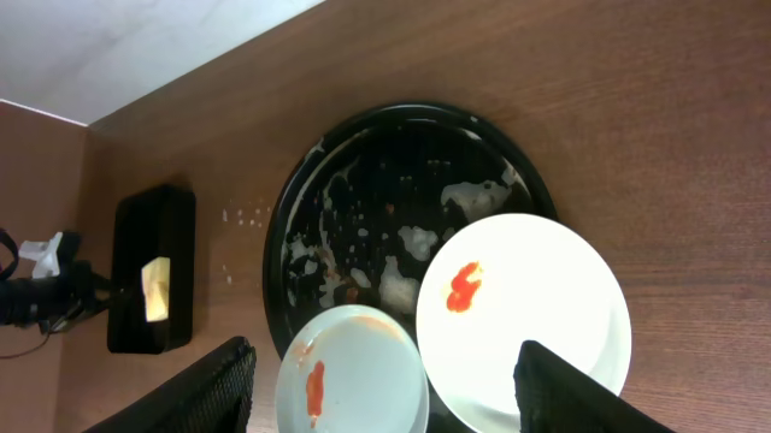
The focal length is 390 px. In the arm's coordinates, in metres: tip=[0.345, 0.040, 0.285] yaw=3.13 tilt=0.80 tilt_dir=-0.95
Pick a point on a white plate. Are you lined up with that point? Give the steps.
White plate: at (523, 314)
Where the gripper would land if it went straight down: (555, 310)
Error right in the image ≈ -0.027 m
Error up in the image ≈ -0.004 m
Image right, in the arm's axes = (cos(yaw), sin(yaw)) = (cos(3.13), sin(3.13)) = (-1.000, 0.012)
Image up, in the arm's axes = (-sin(yaw), cos(yaw)) = (-0.012, -1.000)
Move = error right · image right + error up · image up = -0.027 · (-1.000, 0.012) + (-0.004) · (-0.012, -1.000) = (0.027, 0.004) m
New position = tip + move = (0.345, 0.040) + (0.027, 0.004) = (0.372, 0.044) m
Length of the move = √(0.027² + 0.004²) = 0.027 m
Lined up (within 0.02 m)? 0.027 ≥ 0.02, so no
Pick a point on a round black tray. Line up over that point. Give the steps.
Round black tray: at (360, 156)
Where the gripper would land if it went straight down: (555, 310)
Error right in the image ≈ -0.210 m
Error up in the image ≈ 0.177 m
Image right, in the arm's axes = (cos(yaw), sin(yaw)) = (cos(3.13), sin(3.13)) = (-1.000, 0.012)
Image up, in the arm's axes = (-sin(yaw), cos(yaw)) = (-0.012, -1.000)
Move = error right · image right + error up · image up = -0.210 · (-1.000, 0.012) + 0.177 · (-0.012, -1.000) = (0.208, -0.180) m
New position = tip + move = (0.345, 0.040) + (0.208, -0.180) = (0.553, -0.140) m
Length of the move = √(0.208² + (-0.180)²) = 0.275 m
Lined up before moving (within 0.02 m)? 0.275 ≥ 0.02, so no
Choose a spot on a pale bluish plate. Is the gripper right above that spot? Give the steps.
Pale bluish plate: at (355, 368)
Where the gripper would land if it went straight down: (555, 310)
Error right in the image ≈ -0.208 m
Error up in the image ≈ -0.069 m
Image right, in the arm's axes = (cos(yaw), sin(yaw)) = (cos(3.13), sin(3.13)) = (-1.000, 0.012)
Image up, in the arm's axes = (-sin(yaw), cos(yaw)) = (-0.012, -1.000)
Move = error right · image right + error up · image up = -0.208 · (-1.000, 0.012) + (-0.069) · (-0.012, -1.000) = (0.209, 0.067) m
New position = tip + move = (0.345, 0.040) + (0.209, 0.067) = (0.554, 0.107) m
Length of the move = √(0.209² + 0.067²) = 0.219 m
Lined up (within 0.02 m)? 0.219 ≥ 0.02, so no
